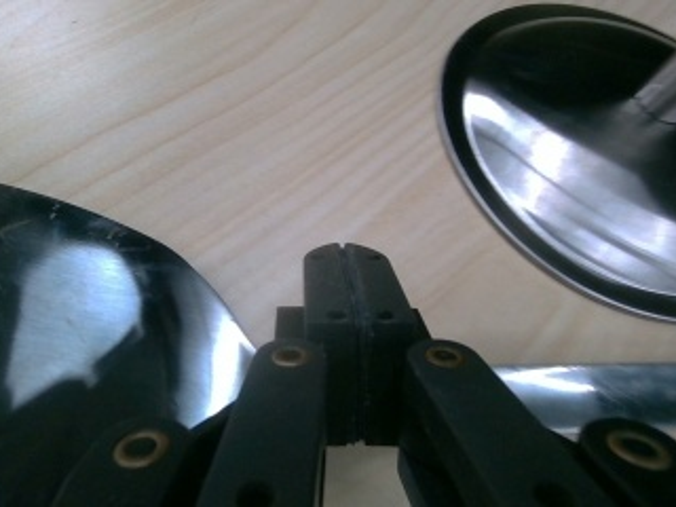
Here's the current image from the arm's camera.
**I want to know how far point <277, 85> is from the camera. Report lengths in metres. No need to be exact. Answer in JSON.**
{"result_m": 0.17}

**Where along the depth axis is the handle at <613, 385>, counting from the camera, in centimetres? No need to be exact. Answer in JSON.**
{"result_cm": 11}

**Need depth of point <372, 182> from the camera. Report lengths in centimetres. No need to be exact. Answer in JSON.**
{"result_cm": 16}

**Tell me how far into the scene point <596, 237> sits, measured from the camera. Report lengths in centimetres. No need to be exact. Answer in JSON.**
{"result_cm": 16}

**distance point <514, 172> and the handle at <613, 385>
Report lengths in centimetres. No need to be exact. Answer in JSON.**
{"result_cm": 8}

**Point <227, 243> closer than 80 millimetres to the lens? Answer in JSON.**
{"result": false}

